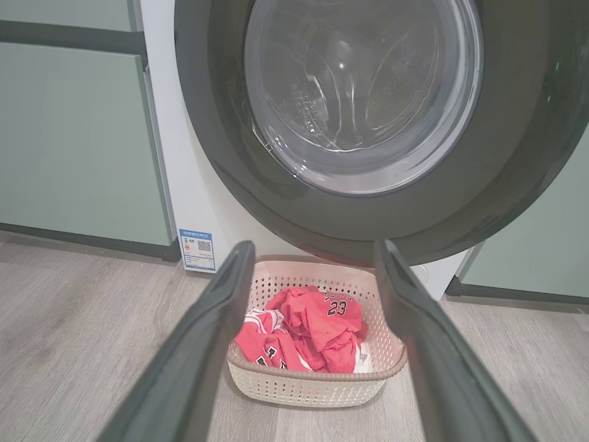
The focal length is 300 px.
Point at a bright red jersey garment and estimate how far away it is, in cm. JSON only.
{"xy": [321, 315], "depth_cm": 54.7}
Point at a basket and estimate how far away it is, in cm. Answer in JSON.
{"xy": [324, 390], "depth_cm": 45.3}
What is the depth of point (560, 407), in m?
0.581
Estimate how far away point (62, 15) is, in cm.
41.8
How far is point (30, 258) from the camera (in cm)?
70.7
